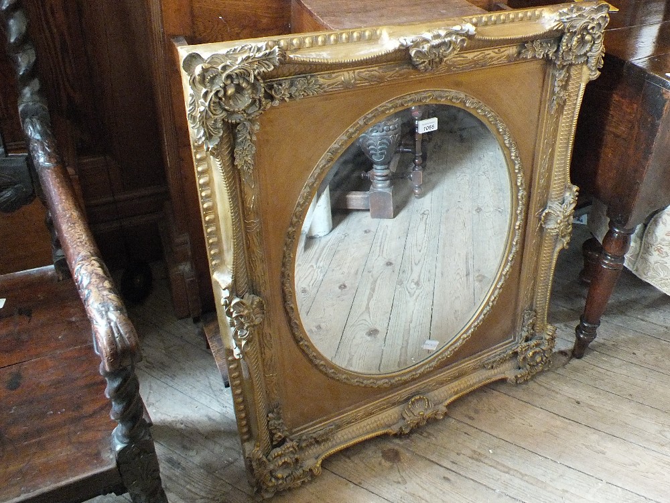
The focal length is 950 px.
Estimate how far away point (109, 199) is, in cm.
221.4
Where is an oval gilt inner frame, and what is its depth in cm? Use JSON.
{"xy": [319, 176], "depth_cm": 154.6}
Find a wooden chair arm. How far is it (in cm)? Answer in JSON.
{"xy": [80, 247], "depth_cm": 140.7}
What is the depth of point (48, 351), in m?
1.55
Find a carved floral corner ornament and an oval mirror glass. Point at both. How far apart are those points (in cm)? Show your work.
Carved floral corner ornament: pixel (286, 457), depth ≈ 173.9 cm
Oval mirror glass: pixel (405, 239), depth ≈ 172.7 cm
Gap in the image plane ≈ 45.3 cm
Depth gap = 173.9 − 172.7 = 1.2 cm
Straight-line distance = √(gap in the image plane² + depth gap²) = √(45.3² + 1.2²) = 45.3 cm
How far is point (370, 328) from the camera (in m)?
1.76
